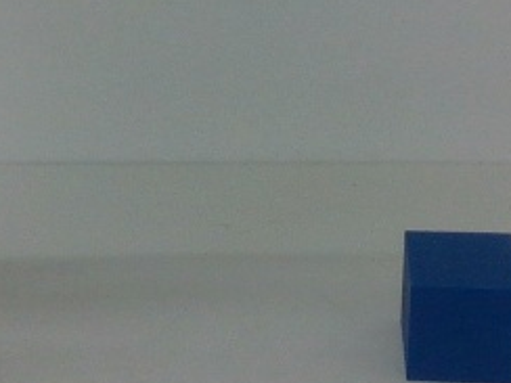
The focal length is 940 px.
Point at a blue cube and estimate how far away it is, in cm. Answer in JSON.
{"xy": [463, 277], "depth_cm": 41.5}
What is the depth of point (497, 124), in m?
0.64
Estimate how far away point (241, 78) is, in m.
0.64
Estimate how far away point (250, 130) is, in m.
0.66
